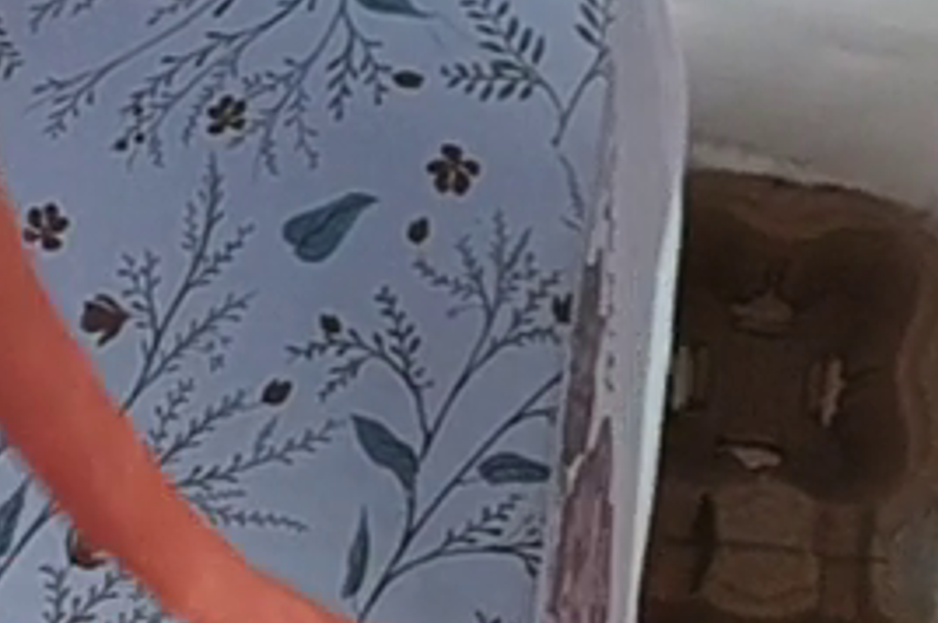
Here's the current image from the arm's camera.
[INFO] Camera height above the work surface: 36.9 cm
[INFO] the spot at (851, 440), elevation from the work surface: 3.5 cm
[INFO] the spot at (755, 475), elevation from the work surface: 3.3 cm
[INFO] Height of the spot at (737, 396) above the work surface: 3.0 cm
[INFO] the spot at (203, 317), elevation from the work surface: 0.0 cm
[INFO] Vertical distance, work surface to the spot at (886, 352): 4.3 cm
